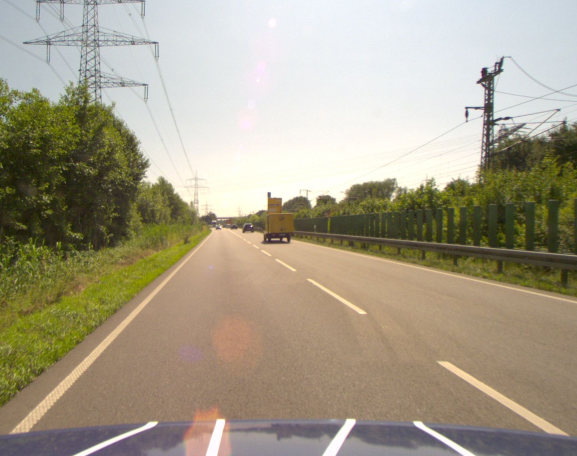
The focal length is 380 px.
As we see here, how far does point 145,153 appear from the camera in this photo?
80.1ft

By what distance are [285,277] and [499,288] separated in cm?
532

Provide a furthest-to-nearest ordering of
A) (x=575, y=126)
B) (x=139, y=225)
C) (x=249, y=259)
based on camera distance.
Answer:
(x=575, y=126) → (x=139, y=225) → (x=249, y=259)

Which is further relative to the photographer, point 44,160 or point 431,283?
point 44,160

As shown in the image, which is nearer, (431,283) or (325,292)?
(325,292)

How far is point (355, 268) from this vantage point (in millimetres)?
14181

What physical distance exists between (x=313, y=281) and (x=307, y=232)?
22290 millimetres

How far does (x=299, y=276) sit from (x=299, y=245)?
1507 cm

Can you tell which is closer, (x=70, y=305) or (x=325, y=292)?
(x=70, y=305)

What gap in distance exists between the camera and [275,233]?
2845 cm

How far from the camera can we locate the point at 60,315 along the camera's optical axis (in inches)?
248

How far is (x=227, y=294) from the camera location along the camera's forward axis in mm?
9107

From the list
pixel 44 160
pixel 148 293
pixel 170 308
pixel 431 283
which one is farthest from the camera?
pixel 44 160

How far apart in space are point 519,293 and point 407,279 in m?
2.63

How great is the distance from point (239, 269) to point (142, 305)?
6.28m

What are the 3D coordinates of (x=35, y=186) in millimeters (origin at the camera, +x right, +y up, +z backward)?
(-8523, 1385, -11625)

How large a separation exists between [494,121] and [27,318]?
27948 mm

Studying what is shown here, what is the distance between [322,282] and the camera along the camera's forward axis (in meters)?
11.0

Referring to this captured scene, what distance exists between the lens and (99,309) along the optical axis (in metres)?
7.00

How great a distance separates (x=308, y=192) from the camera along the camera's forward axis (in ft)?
256

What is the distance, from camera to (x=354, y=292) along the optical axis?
937 cm

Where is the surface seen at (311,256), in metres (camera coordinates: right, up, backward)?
(0.93, -1.38, -18.94)

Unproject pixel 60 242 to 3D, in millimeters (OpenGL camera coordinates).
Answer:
(-9122, -581, -13954)
